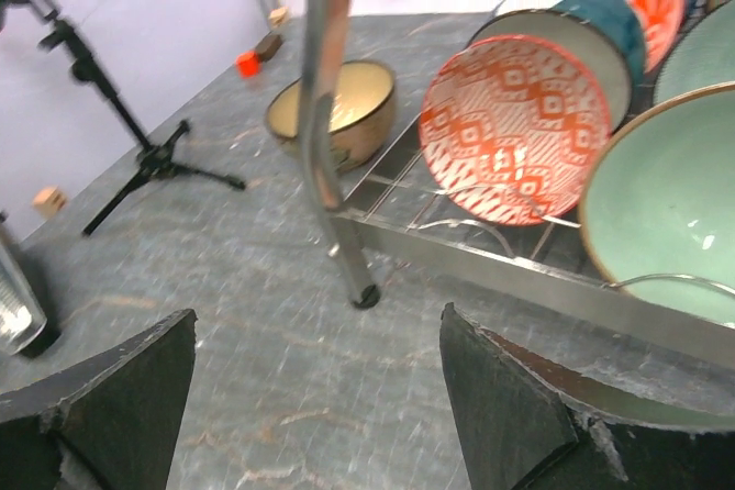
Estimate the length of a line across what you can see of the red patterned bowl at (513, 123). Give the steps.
Actual span ≈ 11.1 cm
Opposite edges: (471, 212), (550, 44)
Span in pixels = √((550 - 471)² + (212 - 44)²) = 186 px
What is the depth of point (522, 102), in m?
0.31
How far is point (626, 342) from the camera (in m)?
0.28
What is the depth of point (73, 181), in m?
0.69
